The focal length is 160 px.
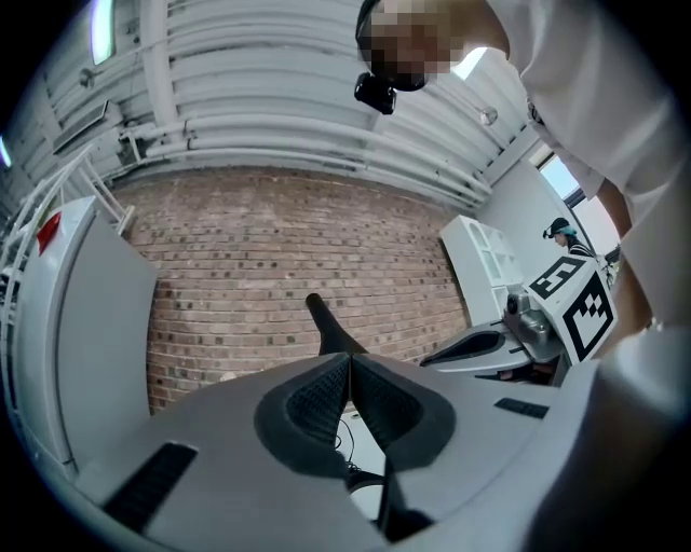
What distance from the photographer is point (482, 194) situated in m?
1.79

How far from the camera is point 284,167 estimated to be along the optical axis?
125.1 cm

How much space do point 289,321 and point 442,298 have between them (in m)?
1.12

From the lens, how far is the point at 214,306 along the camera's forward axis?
2.293ft

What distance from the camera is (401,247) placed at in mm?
1253

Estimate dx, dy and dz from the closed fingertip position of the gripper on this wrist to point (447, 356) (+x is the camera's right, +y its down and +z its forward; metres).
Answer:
(0.104, 0.038, 0.043)

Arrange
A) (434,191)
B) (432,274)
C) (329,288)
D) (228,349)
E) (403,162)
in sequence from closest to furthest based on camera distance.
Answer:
1. (228,349)
2. (329,288)
3. (432,274)
4. (403,162)
5. (434,191)

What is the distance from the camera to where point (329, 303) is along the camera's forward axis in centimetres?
89.8

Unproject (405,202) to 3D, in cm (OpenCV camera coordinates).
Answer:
(60.8, -75.6, 156.0)

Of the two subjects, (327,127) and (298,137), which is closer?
(327,127)

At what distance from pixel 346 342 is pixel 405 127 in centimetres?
203.6

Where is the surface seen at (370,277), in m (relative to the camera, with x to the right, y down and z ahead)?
(0.156, 0.020, 1.049)

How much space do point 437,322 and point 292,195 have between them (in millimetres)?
1441

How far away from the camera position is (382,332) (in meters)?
0.92

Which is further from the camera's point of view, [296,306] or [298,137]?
[298,137]

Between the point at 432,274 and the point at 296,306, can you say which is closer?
the point at 296,306

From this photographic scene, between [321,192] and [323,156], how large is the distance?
0.33 meters

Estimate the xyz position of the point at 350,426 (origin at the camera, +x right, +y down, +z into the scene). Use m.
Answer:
(0.017, 0.737, 0.620)

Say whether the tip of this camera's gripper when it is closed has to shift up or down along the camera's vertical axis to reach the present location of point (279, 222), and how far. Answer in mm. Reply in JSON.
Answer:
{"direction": "up", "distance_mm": 399}

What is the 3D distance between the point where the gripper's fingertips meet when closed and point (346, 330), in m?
0.79

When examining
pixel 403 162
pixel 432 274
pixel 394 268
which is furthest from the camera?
pixel 403 162

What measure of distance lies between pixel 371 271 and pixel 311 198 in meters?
0.72

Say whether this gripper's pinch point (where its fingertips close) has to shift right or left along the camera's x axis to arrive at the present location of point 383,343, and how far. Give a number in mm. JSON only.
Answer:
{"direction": "right", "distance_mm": 206}

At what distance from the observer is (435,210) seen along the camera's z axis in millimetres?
1708

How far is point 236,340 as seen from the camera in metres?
0.68

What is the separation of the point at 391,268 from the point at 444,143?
69.79 inches

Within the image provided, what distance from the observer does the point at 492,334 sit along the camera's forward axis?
0.446 ft
